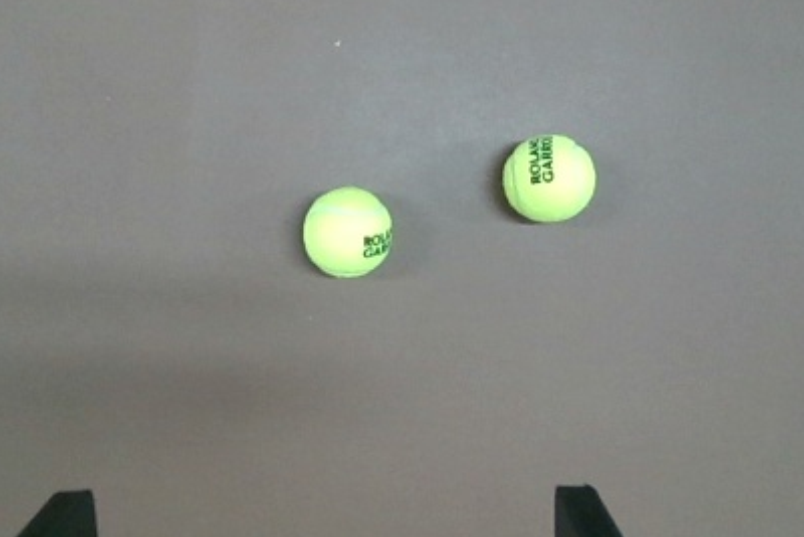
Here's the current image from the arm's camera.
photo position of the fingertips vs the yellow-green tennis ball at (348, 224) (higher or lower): lower
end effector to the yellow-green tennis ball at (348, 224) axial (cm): 40.5
